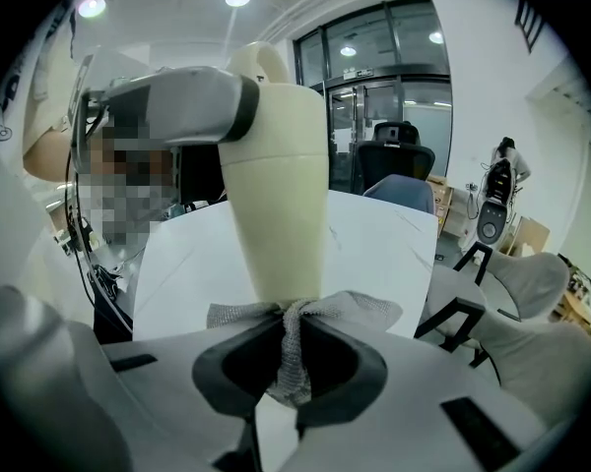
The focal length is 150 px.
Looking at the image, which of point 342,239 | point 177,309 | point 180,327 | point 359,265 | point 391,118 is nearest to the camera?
point 180,327

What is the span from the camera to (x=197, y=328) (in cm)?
13.4

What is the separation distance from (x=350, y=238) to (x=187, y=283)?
0.30 m

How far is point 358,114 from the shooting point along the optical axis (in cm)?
248.5

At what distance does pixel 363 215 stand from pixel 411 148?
0.73 metres

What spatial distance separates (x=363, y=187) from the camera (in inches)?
42.74

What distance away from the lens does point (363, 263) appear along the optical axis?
0.739 ft

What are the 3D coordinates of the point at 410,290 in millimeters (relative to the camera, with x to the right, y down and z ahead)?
(156, 73, 165)

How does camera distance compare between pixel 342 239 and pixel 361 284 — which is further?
pixel 342 239

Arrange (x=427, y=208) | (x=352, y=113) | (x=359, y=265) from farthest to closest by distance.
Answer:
1. (x=352, y=113)
2. (x=427, y=208)
3. (x=359, y=265)

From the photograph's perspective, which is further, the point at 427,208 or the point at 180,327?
the point at 427,208

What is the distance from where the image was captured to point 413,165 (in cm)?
72.8

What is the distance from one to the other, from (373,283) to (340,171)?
3.73m

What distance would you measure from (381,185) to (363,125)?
2744mm

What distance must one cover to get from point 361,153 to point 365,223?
0.85 m

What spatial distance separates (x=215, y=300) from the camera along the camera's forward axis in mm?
172

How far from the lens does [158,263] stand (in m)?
0.24

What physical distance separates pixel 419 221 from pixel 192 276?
1.758 ft

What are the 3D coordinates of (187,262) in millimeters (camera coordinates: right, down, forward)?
(-205, 48, 243)

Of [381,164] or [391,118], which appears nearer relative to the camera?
[381,164]

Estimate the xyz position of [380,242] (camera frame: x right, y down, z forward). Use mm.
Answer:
(170, 12, 272)

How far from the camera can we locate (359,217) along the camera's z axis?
379 mm

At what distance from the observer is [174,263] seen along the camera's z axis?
24.1 cm
